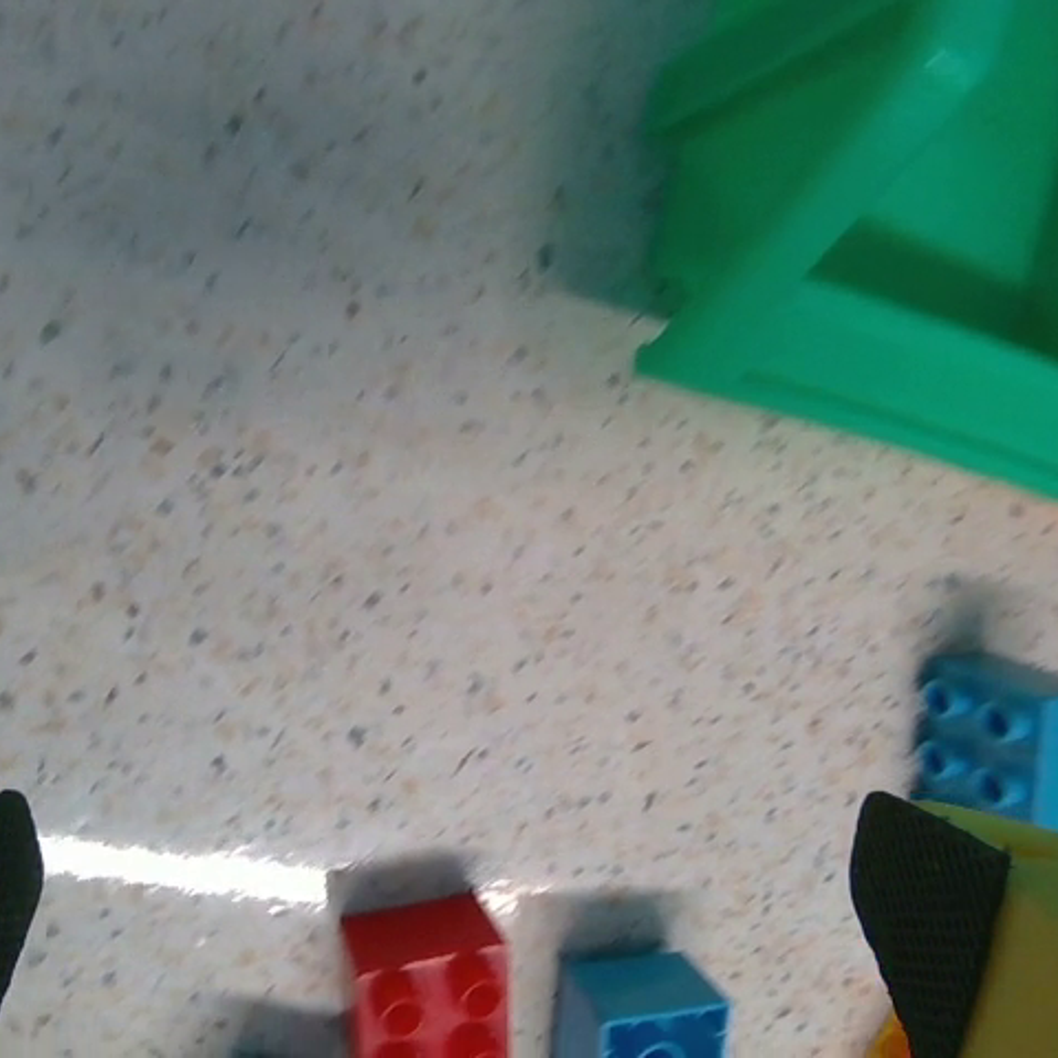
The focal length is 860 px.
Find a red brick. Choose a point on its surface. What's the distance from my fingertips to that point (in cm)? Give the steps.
Where the fingertips would meet: pixel (445, 842), depth: about 9.3 cm
Red brick: pixel (426, 970), depth: about 16.8 cm
Forward = object depth - fingertip depth = 16.8 - 9.3 = 7.5 cm
Right of the fingertips: about -0.3 cm
Down from the fingertips: about 5.3 cm
Distance = sqrt(forward^2 + right^2 + down^2) = sqrt(7.5^2 + (-0.3)^2 + 5.3^2) = 9.2 cm
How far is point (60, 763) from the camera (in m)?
0.161
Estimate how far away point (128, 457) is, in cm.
15.7
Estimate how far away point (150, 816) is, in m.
0.167
